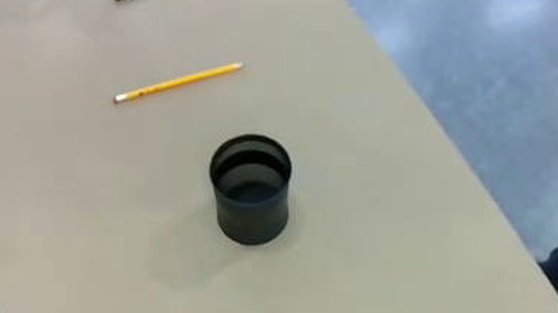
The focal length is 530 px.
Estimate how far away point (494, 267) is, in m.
0.603
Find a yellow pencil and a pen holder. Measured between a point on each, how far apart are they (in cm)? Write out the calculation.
Yellow pencil: at (235, 66), depth ≈ 70.3 cm
Pen holder: at (251, 168), depth ≈ 57.2 cm
Offset in the image plane ≈ 15.6 cm
Depth offset = 70.3 - 57.2 = 13.1 cm
Straight-line distance = sqrt(offset in the image plane^2 + depth offset^2) = sqrt(15.6^2 + 13.1^2) = 20.4 cm
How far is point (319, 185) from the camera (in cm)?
63.1
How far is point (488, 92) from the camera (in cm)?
201.6
